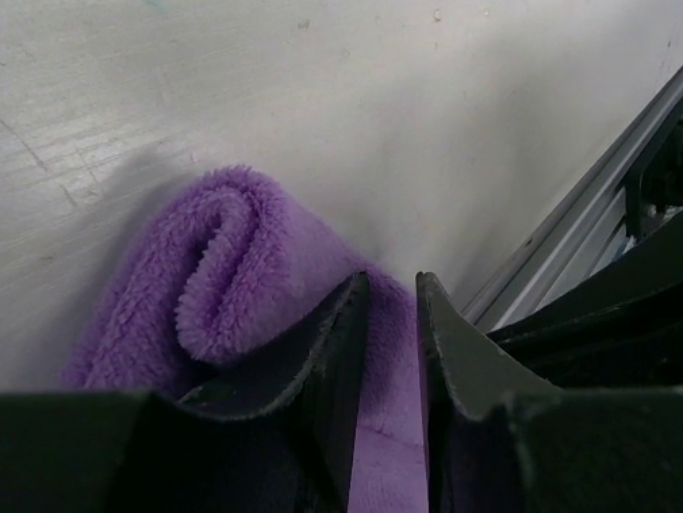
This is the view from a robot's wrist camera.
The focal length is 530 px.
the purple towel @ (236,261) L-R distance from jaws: Left: 31 mm
